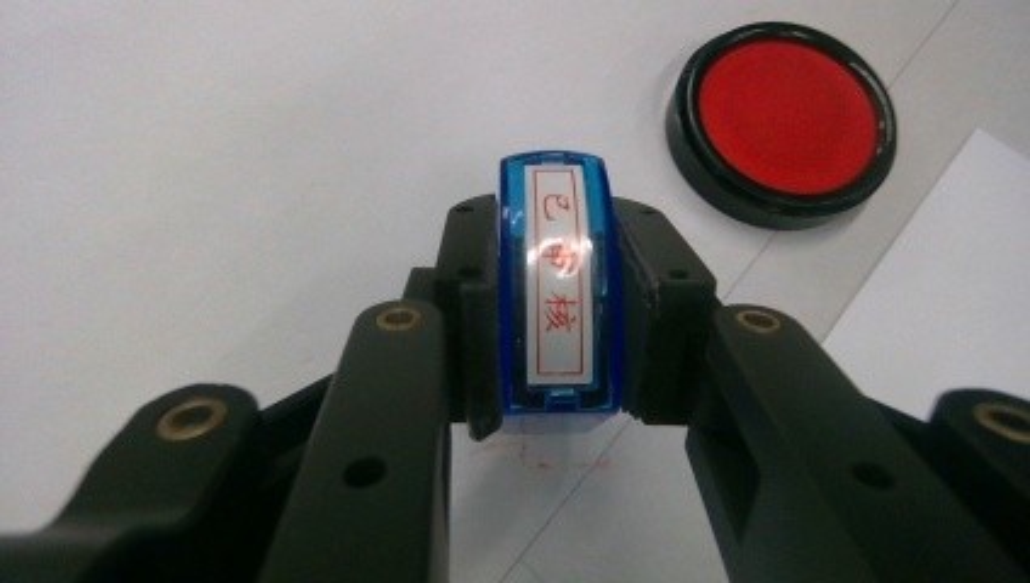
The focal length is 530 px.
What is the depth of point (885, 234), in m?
0.163
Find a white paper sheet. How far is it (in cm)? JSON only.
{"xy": [929, 336], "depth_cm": 15.3}
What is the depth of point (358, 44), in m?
0.179
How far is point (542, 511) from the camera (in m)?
0.136
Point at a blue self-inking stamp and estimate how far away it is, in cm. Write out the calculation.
Pixel: (559, 292)
Edges: (559, 151), (559, 411)
Apparent span = 411 − 151 = 260 px
Actual span ≈ 5.3 cm
Distance = focal length × actual span ÷ apparent span = 530 × 5.3 ÷ 260 = 10.8 cm
